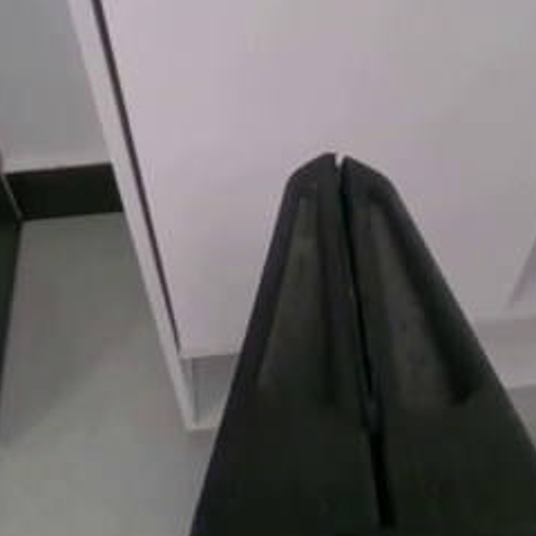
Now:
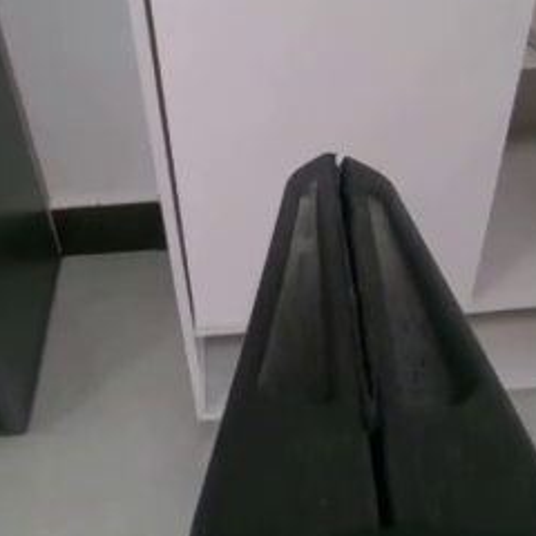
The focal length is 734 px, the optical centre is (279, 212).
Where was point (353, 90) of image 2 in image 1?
[388, 94]
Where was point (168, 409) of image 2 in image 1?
[152, 412]
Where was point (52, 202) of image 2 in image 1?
[6, 164]
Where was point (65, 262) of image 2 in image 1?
[27, 229]
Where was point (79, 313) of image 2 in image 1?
[46, 293]
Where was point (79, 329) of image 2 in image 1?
[47, 313]
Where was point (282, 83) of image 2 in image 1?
[292, 89]
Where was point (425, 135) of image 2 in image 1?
[475, 142]
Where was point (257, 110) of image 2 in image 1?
[259, 121]
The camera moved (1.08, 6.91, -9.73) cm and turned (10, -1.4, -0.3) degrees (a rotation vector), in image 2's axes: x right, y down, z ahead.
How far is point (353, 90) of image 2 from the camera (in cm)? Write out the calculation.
In image 1: (388, 94)
Lens distortion: small
With the camera's turn undone = (388, 94) rotated by (-10, 1.4, 0.3) degrees = (405, 224)
Shift in y = 224 − 90 = 134 px
Pixels from centre = 224 − 212 = 12 px
Depth = (focal length × move down − pixels from centre × move ahead) / shift = (734 × 6.91 − 12 × (-9.73)) / 134 = (5071.94 − (-116.76)) / 134 = 5188.7 / 134 = 38.7 cm
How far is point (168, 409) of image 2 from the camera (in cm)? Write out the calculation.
In image 1: (152, 412)
Lens distortion: small
With the camera's turn undone = (152, 412) rotated by (-10, 1.4, 0.3) degrees = (161, 556)
Shift in y = 556 − 409 = 147 px
Pixels from centre = 556 − 212 = 344 px
Depth = (focal length × move down − pixels from centre × move ahead) / shift = (734 × 6.91 − 344 × (-9.73)) / 147 = (5071.94 − (-3347.12)) / 147 = 8419.06 / 147 = 57.3 cm
